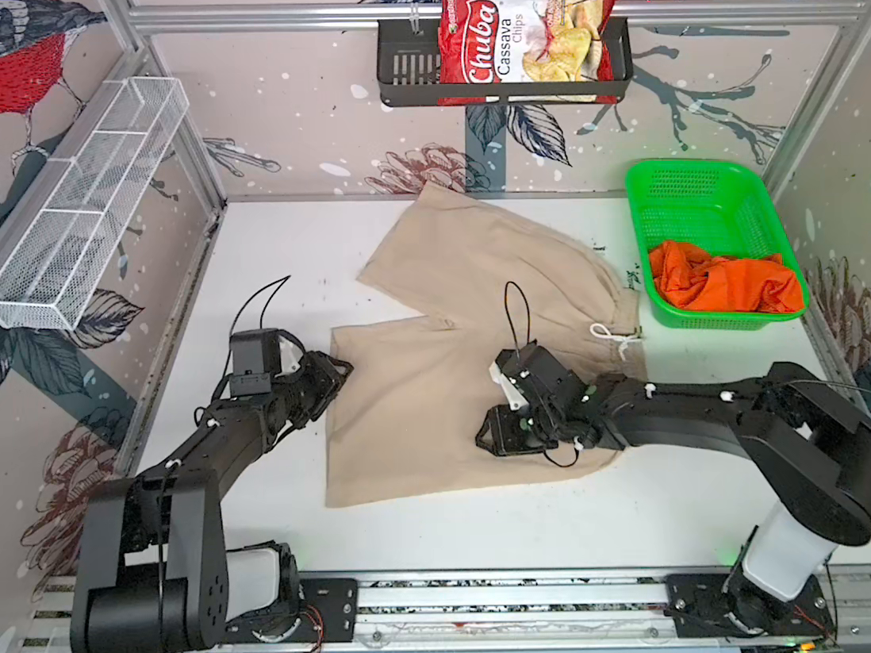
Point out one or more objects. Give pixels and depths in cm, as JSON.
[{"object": "orange shorts", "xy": [685, 275], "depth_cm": 96.9}, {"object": "green plastic basket", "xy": [719, 209], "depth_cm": 119.4}]
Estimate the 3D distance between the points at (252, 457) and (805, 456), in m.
0.53
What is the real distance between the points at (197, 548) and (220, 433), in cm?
15.5
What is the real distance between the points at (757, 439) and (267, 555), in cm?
52.1
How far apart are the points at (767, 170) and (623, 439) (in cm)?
83.6
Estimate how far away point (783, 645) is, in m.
0.72
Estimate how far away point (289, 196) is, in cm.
128.9
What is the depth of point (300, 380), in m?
0.80
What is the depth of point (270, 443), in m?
0.66
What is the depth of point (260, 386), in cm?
71.5
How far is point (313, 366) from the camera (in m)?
0.82
